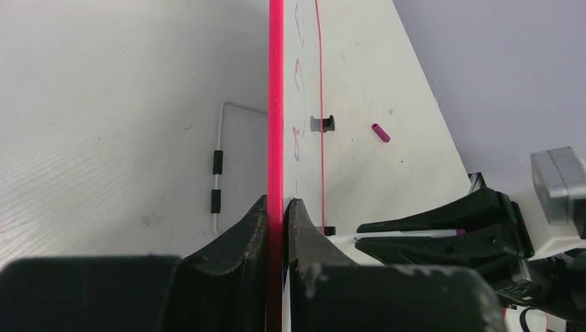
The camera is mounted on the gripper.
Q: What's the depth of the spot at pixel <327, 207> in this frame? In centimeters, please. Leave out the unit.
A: 43.4
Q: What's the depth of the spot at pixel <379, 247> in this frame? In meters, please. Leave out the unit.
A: 0.273
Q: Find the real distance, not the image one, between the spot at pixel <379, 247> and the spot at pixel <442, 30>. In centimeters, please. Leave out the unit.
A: 56.9
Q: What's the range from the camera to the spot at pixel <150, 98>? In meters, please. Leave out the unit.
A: 0.297
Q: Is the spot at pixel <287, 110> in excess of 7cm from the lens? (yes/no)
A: Yes.
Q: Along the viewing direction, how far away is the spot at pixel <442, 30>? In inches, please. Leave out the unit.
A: 24.9
